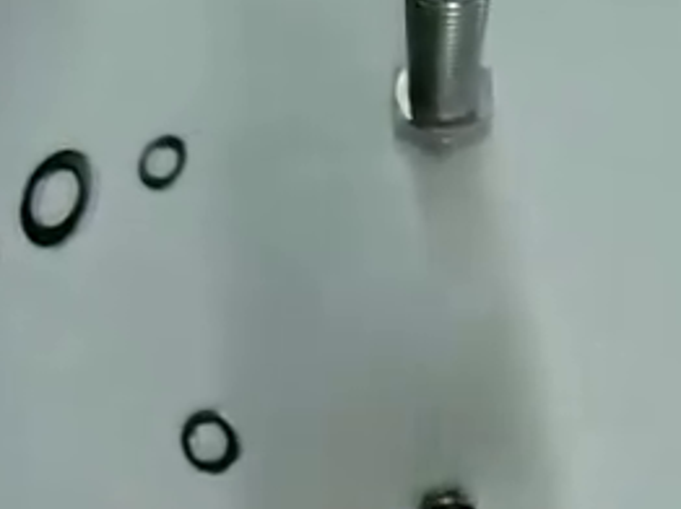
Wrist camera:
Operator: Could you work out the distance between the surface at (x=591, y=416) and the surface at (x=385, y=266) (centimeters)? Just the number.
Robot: 7.4
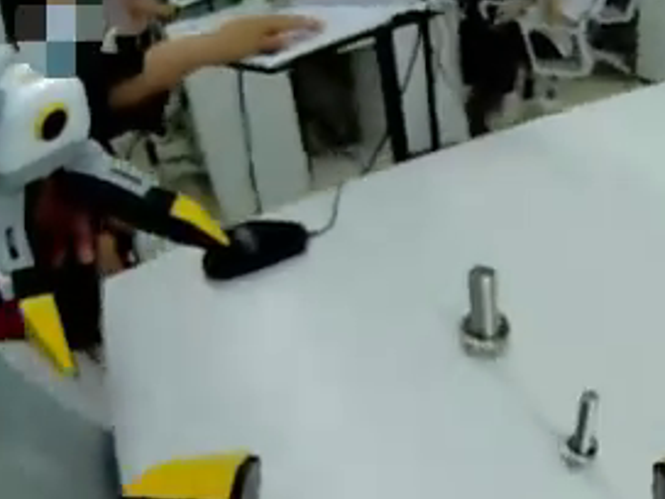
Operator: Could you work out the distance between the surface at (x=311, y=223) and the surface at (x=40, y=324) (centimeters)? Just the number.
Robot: 34.1
